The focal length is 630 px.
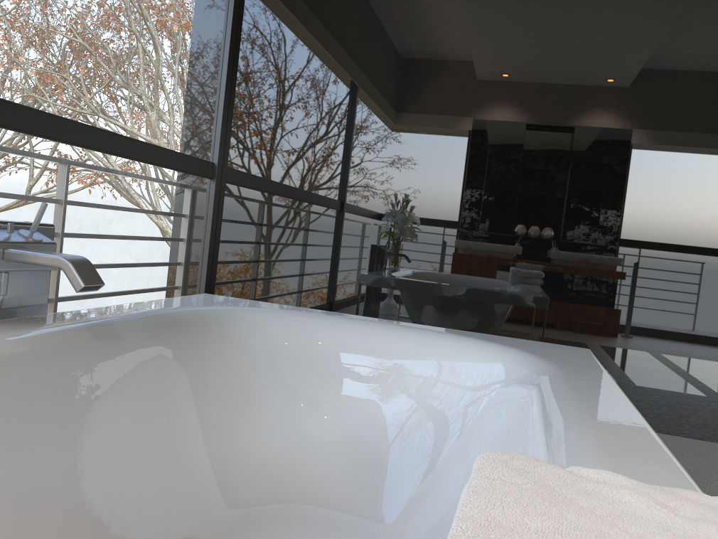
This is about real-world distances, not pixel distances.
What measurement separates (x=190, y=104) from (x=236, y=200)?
3.99 metres

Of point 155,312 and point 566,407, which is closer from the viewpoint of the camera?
point 566,407

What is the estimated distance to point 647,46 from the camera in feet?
9.78

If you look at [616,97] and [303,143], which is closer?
[616,97]

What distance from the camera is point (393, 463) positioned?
178 centimetres

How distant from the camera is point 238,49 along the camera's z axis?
3.48m

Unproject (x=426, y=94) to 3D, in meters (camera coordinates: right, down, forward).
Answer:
(0.35, -0.90, 3.24)

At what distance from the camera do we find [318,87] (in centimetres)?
338

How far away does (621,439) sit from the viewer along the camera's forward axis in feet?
3.22

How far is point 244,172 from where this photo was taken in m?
3.49

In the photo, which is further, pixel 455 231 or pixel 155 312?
pixel 455 231

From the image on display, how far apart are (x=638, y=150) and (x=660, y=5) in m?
0.69

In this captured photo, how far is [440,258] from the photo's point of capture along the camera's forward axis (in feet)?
10.6

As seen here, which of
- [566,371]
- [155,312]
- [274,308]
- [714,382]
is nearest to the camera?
[566,371]

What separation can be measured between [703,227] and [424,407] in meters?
1.90

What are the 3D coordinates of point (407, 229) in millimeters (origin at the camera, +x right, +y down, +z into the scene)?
(253, -209, 3277)

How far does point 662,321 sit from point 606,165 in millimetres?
788

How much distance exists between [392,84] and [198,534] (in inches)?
96.8

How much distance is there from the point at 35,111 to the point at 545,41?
2.31 meters

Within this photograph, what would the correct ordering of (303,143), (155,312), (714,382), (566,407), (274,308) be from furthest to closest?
(303,143)
(714,382)
(274,308)
(155,312)
(566,407)

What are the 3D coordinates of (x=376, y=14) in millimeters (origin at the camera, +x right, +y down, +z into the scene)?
(91, -1335, 3289)

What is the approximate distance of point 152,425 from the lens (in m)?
1.53

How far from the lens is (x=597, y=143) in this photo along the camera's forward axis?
9.99 feet
